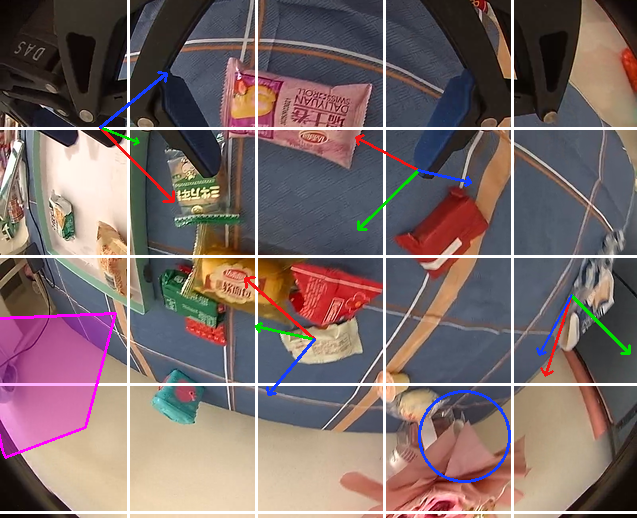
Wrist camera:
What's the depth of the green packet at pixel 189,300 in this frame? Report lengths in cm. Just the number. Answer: 21.7
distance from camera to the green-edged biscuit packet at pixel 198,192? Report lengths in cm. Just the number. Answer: 18.2
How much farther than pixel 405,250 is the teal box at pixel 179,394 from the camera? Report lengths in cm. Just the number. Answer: 10.9
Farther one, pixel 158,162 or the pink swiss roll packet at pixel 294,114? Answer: pixel 158,162
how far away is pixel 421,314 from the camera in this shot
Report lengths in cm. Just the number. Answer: 24.9
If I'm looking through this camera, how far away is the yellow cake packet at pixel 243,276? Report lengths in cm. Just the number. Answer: 18.9
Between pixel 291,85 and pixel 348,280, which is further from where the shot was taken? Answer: pixel 348,280
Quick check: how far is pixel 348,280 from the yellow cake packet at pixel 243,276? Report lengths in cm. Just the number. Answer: 8.4
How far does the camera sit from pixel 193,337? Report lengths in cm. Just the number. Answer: 29.7
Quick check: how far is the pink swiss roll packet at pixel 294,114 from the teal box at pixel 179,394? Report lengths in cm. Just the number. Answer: 46.1
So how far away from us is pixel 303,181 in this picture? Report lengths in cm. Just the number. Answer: 19.5
